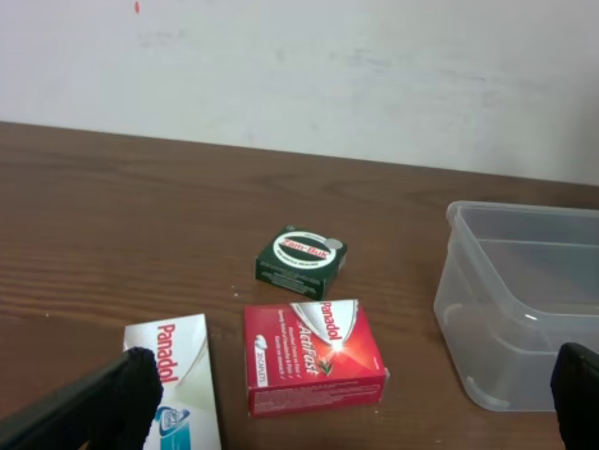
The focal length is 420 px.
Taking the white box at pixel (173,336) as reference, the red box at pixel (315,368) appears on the right side in the photo.
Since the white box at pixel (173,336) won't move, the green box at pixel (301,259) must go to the left in the image to meet it.
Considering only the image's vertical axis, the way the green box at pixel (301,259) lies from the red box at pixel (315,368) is up.
